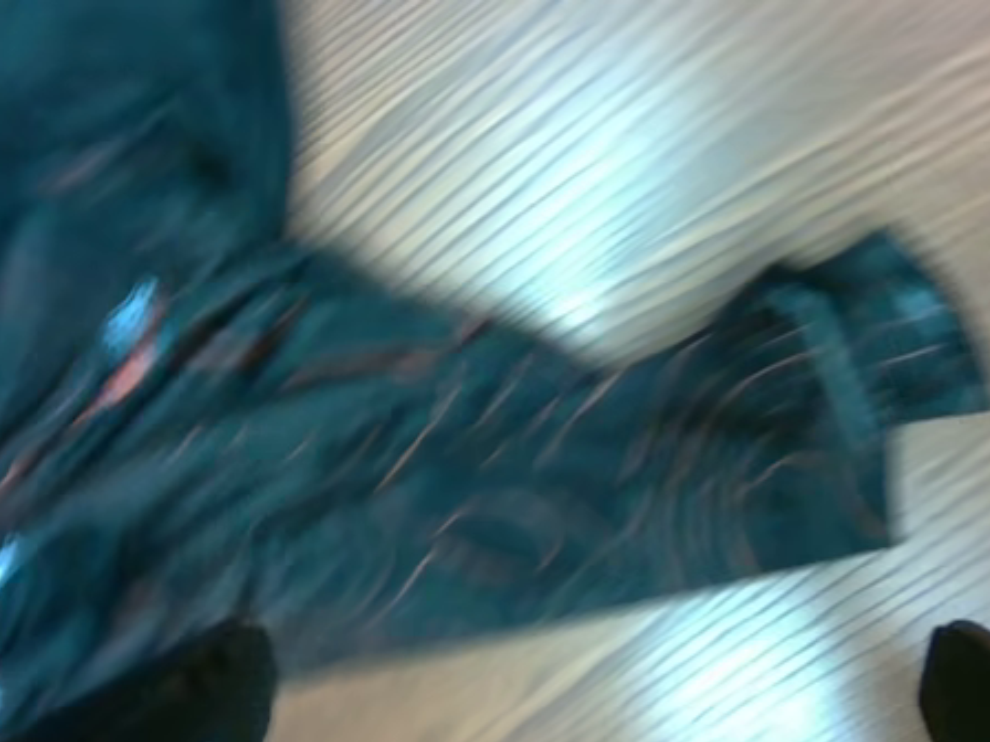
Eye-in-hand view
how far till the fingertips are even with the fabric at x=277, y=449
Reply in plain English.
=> The fabric at x=277, y=449 lies ahead of the gripper tips, along the gripper axis, by 25.8 centimeters.
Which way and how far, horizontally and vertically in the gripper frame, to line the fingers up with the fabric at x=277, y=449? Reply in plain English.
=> The alignment correction needed for the fabric at x=277, y=449 in the gripper's own frame is 17.0 centimeters to the left and 11.2 centimeters down.
